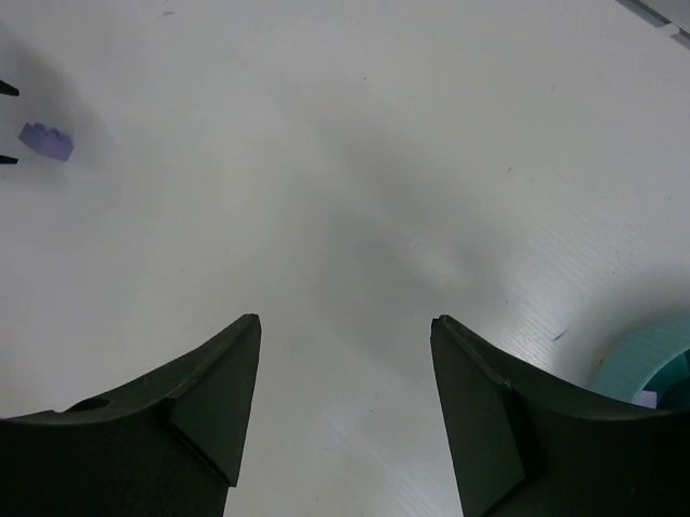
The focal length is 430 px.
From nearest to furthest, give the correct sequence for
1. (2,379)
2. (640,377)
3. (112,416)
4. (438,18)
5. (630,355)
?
(112,416) → (640,377) → (630,355) → (438,18) → (2,379)

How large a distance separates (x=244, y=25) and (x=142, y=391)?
40.3 cm

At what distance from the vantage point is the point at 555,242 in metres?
0.323

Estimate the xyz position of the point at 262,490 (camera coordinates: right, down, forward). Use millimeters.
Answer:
(-82, 205, 380)

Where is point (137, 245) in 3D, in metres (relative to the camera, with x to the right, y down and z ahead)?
(-0.214, -0.019, 0.419)

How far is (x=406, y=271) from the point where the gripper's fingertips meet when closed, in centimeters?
20.8

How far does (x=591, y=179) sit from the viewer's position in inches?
12.49

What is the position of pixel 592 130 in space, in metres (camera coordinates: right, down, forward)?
(0.181, -0.101, 0.318)

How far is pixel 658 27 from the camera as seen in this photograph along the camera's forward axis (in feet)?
1.062

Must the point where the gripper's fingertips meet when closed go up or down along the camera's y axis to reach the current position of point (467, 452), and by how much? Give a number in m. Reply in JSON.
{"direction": "down", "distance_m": 0.026}

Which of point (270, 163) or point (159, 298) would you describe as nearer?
point (270, 163)

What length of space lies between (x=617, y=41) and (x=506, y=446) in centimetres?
35.2

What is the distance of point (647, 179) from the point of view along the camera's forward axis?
1.010 ft

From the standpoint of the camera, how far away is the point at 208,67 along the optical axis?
0.402 m

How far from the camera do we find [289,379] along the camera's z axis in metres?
0.375

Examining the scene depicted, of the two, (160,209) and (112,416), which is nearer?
(112,416)

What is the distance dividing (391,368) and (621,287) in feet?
0.608

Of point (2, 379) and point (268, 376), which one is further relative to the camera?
point (2, 379)

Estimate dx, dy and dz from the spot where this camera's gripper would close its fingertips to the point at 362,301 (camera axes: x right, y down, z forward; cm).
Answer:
(1.1, 1.0, 21.1)

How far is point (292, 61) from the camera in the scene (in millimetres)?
380

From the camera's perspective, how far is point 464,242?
1.114ft

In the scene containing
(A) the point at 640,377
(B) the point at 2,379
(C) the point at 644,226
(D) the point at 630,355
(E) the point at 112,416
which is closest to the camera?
(E) the point at 112,416

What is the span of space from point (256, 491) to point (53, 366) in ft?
0.841

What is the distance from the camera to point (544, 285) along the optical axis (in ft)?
1.063

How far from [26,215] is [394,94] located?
41.3 centimetres

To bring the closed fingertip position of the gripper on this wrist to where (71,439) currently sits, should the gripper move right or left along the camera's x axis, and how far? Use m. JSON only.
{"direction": "left", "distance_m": 0.030}

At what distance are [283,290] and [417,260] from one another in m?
0.122
